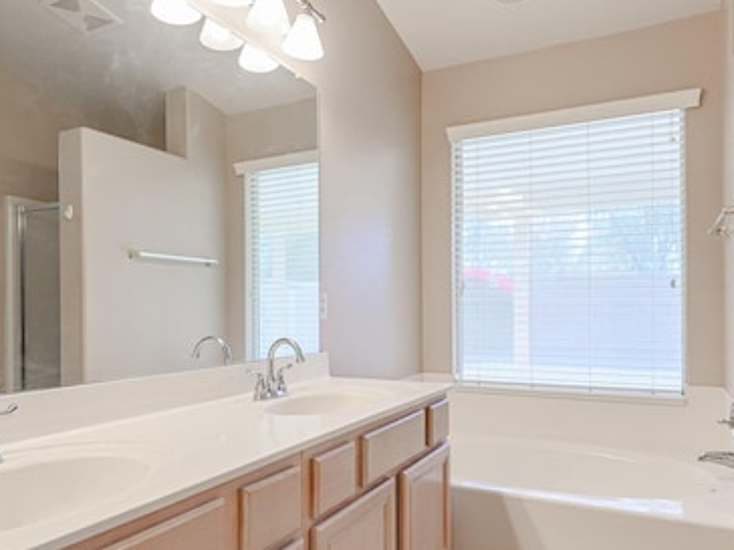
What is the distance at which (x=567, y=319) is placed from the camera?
2.90m

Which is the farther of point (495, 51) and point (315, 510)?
point (495, 51)

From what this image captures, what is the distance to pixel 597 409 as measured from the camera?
9.09ft

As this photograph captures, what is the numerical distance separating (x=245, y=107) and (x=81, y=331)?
3.39 feet

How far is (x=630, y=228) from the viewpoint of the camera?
279cm

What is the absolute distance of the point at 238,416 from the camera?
5.10 ft

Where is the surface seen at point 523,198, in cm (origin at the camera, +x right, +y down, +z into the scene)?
(84, -40, 305)

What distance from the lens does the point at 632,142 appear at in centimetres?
281

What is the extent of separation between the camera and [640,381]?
272 centimetres

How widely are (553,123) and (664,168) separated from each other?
587 millimetres

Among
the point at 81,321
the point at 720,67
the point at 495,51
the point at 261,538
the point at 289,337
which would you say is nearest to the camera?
the point at 261,538

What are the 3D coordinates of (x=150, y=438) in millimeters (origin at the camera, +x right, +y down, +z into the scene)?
(-492, 375, 1267)

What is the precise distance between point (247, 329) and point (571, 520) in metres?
1.37

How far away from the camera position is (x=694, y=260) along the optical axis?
2.64 metres

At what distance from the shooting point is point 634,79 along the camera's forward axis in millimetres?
2824

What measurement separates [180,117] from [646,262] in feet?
7.23

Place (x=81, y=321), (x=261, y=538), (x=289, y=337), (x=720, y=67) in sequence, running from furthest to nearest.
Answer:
1. (x=720, y=67)
2. (x=289, y=337)
3. (x=81, y=321)
4. (x=261, y=538)

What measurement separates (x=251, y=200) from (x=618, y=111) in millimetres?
1885

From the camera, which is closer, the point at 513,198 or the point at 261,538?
the point at 261,538

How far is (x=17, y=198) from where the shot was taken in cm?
131

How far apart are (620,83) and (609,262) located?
891 mm

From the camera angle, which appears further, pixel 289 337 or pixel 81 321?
pixel 289 337

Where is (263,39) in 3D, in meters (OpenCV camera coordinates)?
(-0.38, -0.87, 2.17)
